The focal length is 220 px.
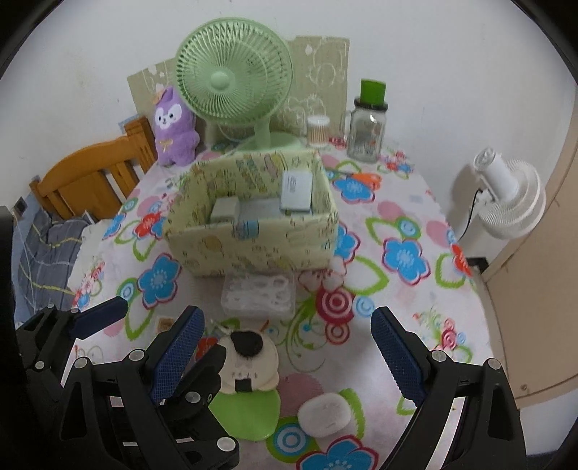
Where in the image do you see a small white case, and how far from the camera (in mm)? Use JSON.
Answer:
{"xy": [325, 413], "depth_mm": 171}

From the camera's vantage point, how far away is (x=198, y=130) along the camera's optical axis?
0.533 m

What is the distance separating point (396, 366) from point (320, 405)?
0.147m

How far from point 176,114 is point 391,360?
1.949 feet

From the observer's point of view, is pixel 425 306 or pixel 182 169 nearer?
pixel 425 306

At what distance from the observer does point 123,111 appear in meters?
0.444

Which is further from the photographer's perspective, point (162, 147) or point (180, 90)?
point (162, 147)

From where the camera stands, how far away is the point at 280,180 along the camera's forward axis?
0.343 meters

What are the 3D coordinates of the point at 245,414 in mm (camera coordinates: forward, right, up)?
(181, -44, -174)

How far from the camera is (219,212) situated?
1.083 feet

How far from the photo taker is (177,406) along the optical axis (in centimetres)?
7.0

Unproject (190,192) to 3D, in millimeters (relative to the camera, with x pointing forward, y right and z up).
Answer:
(292, -138, 80)

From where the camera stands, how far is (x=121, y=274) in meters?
0.307

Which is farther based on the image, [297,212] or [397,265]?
[297,212]

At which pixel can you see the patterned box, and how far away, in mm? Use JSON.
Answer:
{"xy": [252, 249], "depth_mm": 244}

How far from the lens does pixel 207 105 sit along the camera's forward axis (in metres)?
0.309

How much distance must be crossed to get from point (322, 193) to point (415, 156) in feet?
1.707

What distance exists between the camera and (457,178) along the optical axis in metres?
0.599

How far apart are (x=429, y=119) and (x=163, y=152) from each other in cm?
73.6
